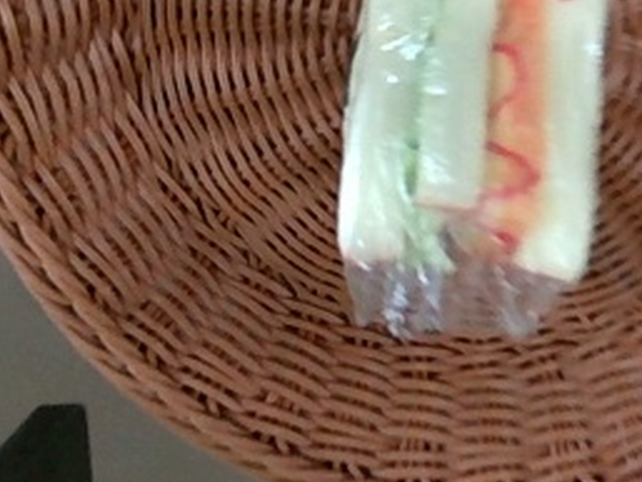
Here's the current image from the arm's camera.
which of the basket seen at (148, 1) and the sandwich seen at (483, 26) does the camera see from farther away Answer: basket
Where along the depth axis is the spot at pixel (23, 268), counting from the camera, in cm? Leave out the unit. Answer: 29.2
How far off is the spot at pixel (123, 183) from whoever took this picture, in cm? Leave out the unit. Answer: 30.7
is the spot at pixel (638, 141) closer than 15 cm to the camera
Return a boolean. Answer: false
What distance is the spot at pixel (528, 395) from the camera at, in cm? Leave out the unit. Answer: 31.1
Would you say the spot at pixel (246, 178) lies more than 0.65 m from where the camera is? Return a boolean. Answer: false
